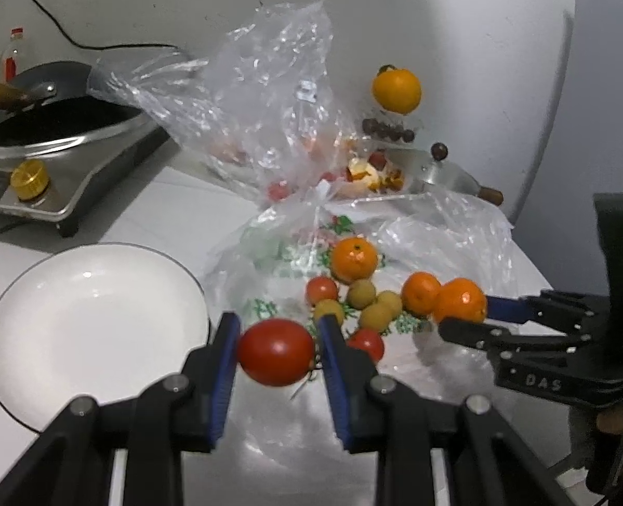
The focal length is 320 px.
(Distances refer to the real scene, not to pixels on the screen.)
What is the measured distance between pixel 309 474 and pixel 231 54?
15.41 inches

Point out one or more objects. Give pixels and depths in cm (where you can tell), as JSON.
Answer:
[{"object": "crumpled clear bag", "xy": [258, 96]}, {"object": "white plate", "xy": [19, 319], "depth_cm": 16.1}, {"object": "red tomato", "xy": [276, 351], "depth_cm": 10.1}, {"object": "wok", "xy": [35, 153]}]

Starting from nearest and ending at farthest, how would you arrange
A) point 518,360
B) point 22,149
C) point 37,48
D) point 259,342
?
1. point 259,342
2. point 518,360
3. point 22,149
4. point 37,48

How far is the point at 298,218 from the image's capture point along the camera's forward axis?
32.2 cm

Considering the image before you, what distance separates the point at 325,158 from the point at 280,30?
18.1cm

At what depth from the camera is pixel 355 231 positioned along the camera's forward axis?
333 millimetres

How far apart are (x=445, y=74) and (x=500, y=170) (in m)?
0.335

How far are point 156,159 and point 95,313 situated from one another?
344 mm

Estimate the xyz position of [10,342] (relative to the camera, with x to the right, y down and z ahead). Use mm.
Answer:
(-213, 68, 144)

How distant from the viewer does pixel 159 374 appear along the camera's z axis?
0.595 feet

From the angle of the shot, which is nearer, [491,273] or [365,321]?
[365,321]

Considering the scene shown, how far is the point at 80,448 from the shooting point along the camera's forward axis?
1.79 inches

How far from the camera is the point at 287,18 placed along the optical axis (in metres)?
0.321

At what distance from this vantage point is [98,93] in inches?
13.87

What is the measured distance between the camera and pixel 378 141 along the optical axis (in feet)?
1.841

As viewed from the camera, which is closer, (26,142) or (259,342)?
(259,342)

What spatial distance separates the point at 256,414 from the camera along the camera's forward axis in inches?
7.19

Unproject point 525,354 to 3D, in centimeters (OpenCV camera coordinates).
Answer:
(11.7, 5.5, 13.8)
